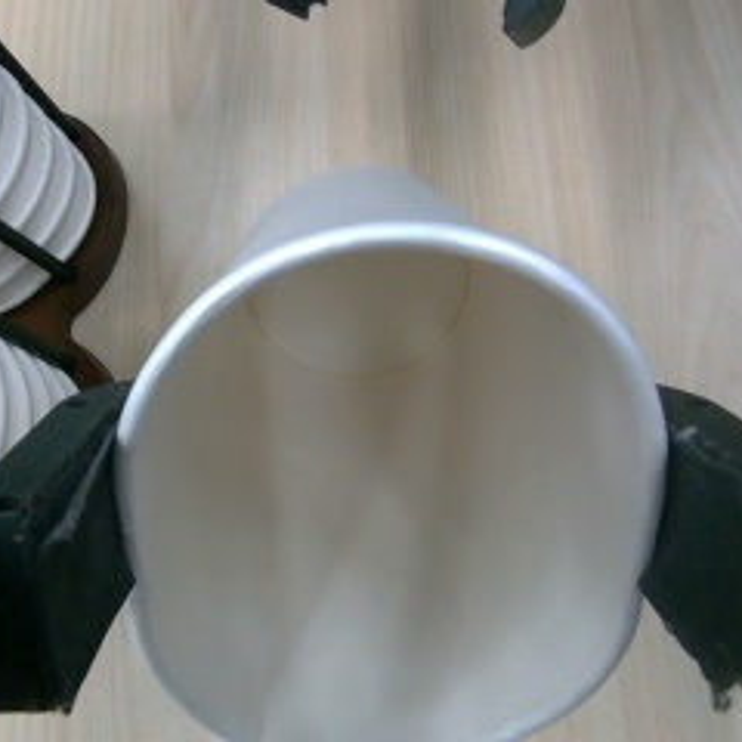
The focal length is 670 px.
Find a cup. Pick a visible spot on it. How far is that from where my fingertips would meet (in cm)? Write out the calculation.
Where the fingertips would meet: pixel (378, 416), depth ~ 11.4 cm
Cup: pixel (391, 456), depth ~ 16.1 cm
Forward = object depth - fingertip depth = 16.1 - 11.4 = 4.7 cm
Right of the fingertips ~ 0.7 cm
Down from the fingertips ~ 1.3 cm
Total distance = sqrt(forward**2 + right**2 + down**2) = sqrt(4.7**2 + 0.7**2 + 1.3**2) = 4.9 cm
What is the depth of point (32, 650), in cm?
6.7
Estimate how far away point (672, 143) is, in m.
0.233
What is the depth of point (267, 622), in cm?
10.4
